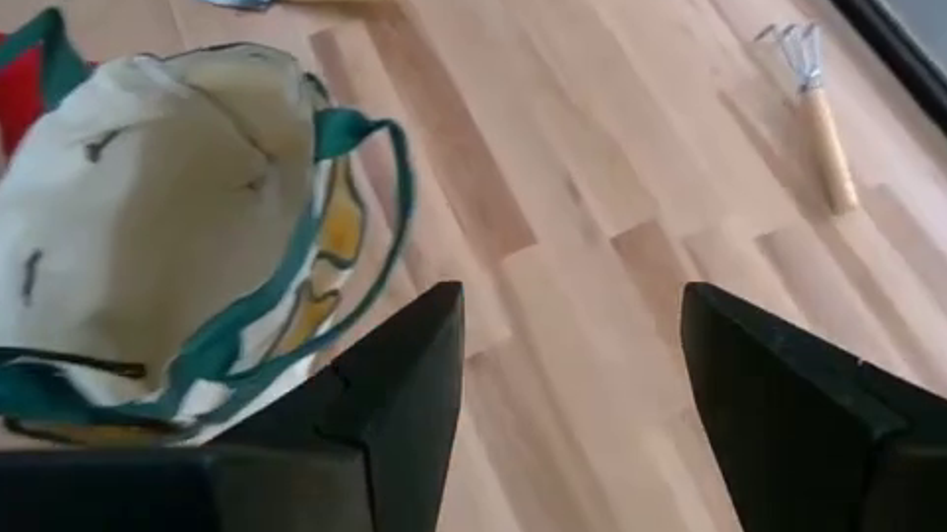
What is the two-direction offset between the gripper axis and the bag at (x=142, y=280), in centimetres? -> 24.0 cm to the left, 12.5 cm down
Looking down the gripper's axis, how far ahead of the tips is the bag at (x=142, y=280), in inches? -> 9.5 in
